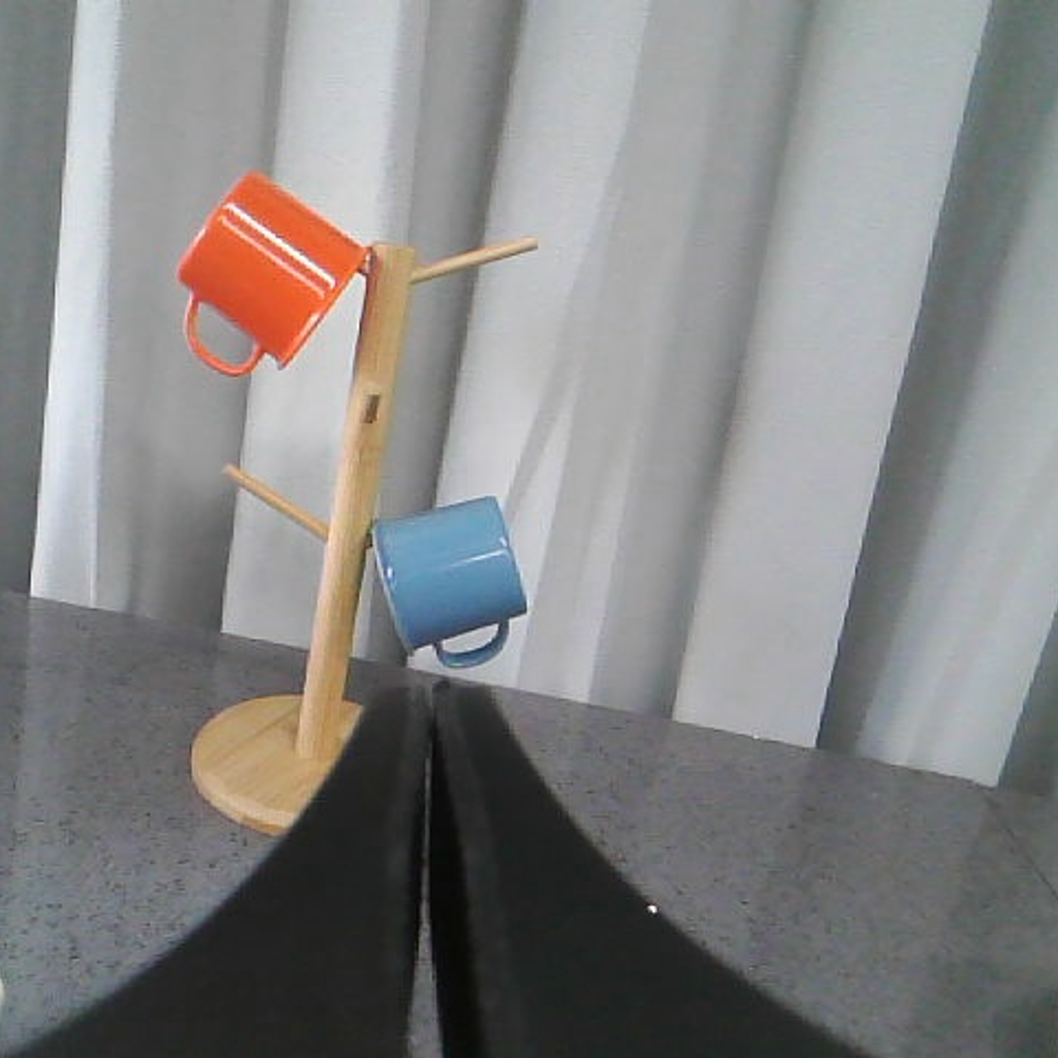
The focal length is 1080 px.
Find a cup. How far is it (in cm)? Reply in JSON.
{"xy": [267, 263], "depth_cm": 49.1}
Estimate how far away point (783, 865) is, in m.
0.594
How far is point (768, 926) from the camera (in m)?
0.541
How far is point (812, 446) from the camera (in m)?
0.663
